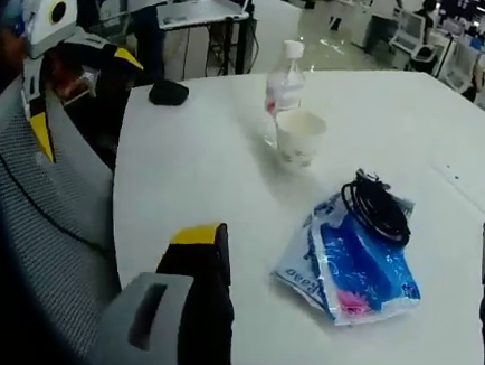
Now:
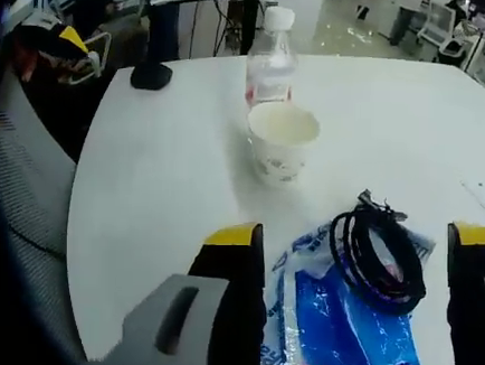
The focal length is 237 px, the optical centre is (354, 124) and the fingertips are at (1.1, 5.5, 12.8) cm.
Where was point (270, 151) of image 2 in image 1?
[294, 143]
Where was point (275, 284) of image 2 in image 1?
[306, 237]
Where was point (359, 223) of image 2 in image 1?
[359, 190]
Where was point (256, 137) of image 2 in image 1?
[286, 133]
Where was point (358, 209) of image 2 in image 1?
[357, 181]
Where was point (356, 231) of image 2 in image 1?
[359, 195]
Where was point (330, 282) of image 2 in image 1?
[346, 228]
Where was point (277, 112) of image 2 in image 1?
[295, 116]
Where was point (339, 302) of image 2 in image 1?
[356, 239]
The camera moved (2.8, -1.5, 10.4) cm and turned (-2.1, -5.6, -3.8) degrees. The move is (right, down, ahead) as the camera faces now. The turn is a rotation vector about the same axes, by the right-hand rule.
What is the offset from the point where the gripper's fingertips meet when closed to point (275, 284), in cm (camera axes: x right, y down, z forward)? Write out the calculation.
Same point in image 1: (306, 237)
Lens distortion: too large to triangulate
Depth ≈ 15.9 cm
Right of the camera ≈ -6.7 cm
Down from the camera ≈ 13.7 cm
Offset = (right, down, depth) - fingertips = (-6.7, 13.7, 15.9) - (1.1, 5.5, 12.8) = (-7.8, 8.2, 3.1) cm
Between the fingers? no
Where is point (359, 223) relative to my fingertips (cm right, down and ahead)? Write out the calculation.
Same point in image 1: (359, 190)
Lens distortion: too large to triangulate
Depth ≈ 20.5 cm
Right of the camera ≈ 0.4 cm
Down from the camera ≈ 9.2 cm
Offset = (right, down, depth) - fingertips = (0.4, 9.2, 20.5) - (1.1, 5.5, 12.8) = (-0.7, 3.7, 7.7) cm
Between the fingers? no
